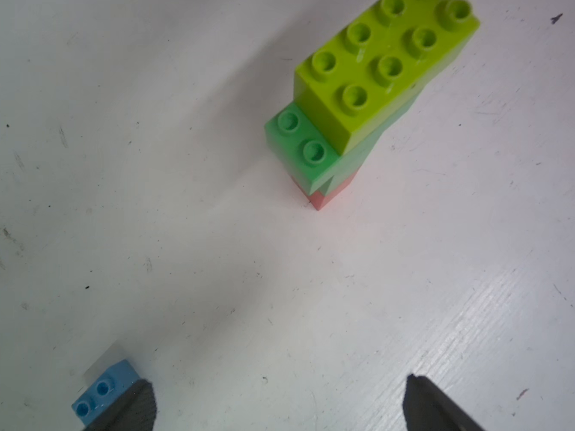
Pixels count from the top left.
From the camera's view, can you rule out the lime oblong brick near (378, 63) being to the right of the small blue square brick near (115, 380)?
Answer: no
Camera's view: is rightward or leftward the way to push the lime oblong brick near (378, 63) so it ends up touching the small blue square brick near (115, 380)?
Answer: leftward
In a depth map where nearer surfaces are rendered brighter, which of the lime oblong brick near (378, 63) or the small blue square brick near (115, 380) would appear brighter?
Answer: the lime oblong brick
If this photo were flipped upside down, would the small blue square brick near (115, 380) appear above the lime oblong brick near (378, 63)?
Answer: yes
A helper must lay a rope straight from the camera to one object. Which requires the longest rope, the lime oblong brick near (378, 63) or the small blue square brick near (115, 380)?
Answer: the small blue square brick
